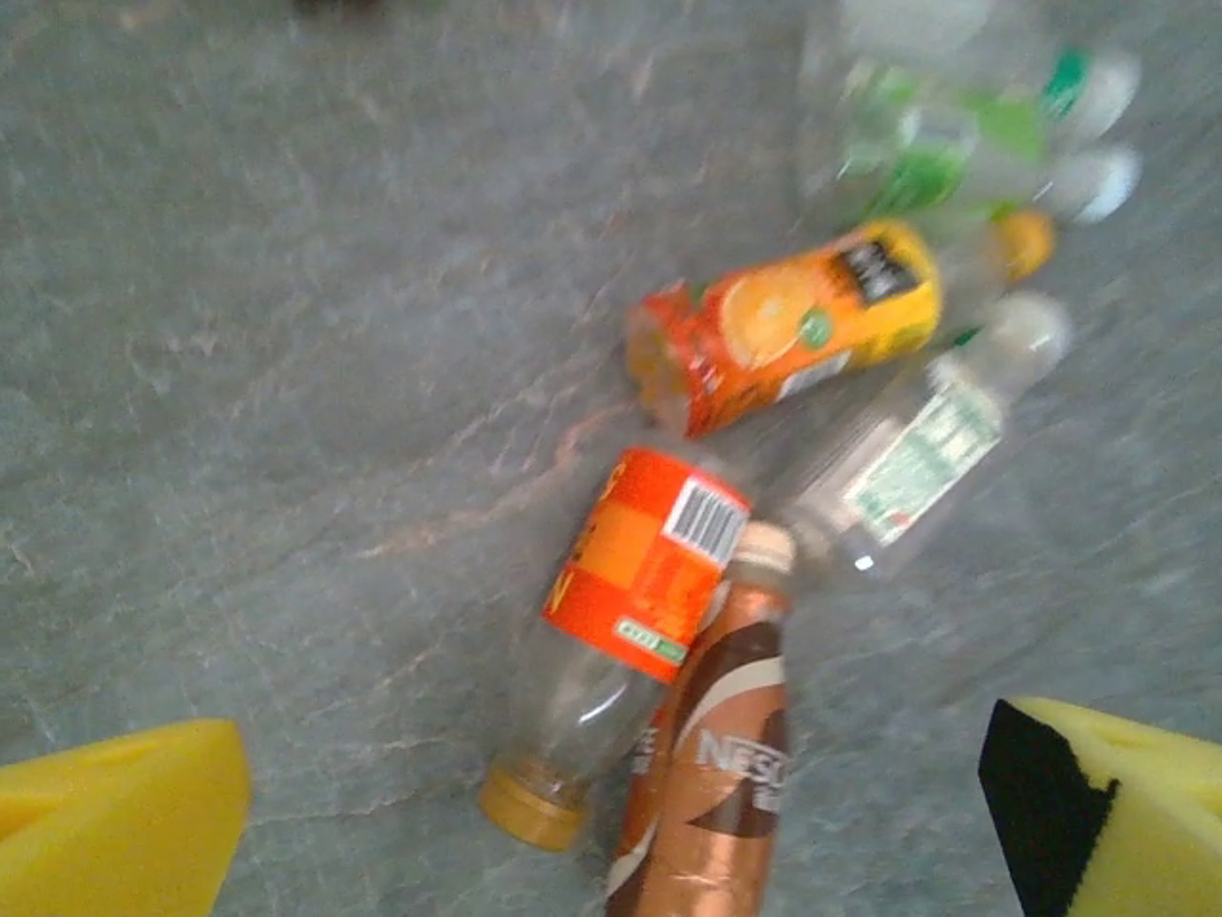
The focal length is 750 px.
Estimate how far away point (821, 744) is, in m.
0.332
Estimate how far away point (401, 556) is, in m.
0.319
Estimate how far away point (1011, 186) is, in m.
0.347
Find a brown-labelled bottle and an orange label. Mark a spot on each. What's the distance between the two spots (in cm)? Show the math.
Brown-labelled bottle: at (694, 854), depth ≈ 25.6 cm
Orange label: at (634, 587), depth ≈ 27.2 cm
Offset across the image ≈ 9.2 cm
Depth offset = 27.2 - 25.6 = 1.6 cm
Total distance = √(offset across the image² + depth offset²) = √(9.2² + 1.6²) = 9.3 cm
